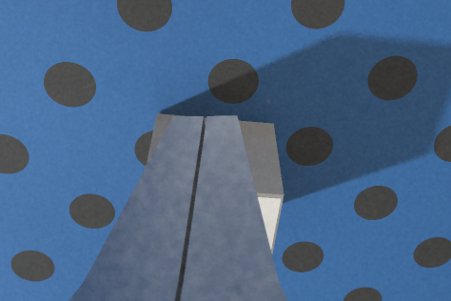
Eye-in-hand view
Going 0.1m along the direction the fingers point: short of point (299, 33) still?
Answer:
Nope.
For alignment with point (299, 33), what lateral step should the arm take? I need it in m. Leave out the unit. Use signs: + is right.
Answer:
0.03
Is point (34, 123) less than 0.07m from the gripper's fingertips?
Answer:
Nope.
